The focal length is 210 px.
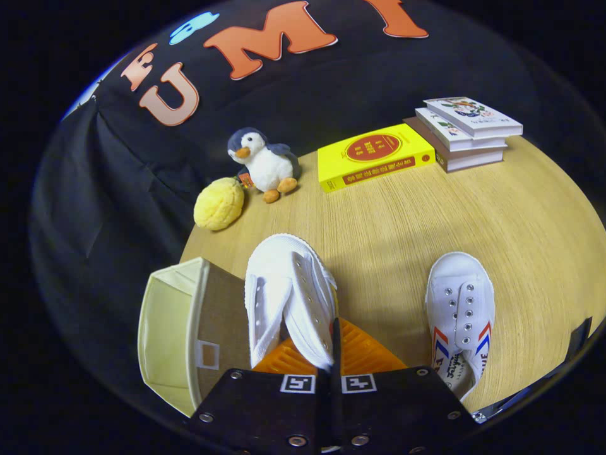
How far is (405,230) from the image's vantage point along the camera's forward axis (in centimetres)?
30.5

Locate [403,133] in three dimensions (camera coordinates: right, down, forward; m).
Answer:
(0.235, -0.269, 0.416)

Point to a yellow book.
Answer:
(375, 156)

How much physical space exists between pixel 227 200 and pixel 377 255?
0.403m

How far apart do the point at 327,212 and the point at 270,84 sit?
0.495 m

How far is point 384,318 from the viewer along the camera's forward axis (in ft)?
0.787

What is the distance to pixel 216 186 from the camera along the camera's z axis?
0.529m

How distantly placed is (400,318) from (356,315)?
0.064m

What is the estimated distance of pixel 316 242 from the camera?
379 millimetres

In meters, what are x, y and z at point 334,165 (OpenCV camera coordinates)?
(0.069, -0.162, 0.446)

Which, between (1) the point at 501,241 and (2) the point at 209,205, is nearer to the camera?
(1) the point at 501,241

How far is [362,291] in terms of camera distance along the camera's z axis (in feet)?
0.923

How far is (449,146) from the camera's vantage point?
30.3 centimetres

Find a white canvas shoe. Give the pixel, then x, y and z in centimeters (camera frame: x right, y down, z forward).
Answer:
(290, 291), at (-0.9, 4.4, 12.1)

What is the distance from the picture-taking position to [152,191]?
0.810 metres

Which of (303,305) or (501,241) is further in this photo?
(501,241)

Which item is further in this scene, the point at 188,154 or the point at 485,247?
the point at 188,154

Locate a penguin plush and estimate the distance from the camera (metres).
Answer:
(263, 163), 0.482 metres

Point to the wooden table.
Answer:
(523,227)

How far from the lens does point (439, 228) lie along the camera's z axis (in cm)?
27.5

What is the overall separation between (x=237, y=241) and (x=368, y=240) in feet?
1.066

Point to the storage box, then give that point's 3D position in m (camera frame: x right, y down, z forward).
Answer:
(195, 328), at (-0.114, 0.115, 0.168)

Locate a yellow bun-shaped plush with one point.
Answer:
(219, 203)
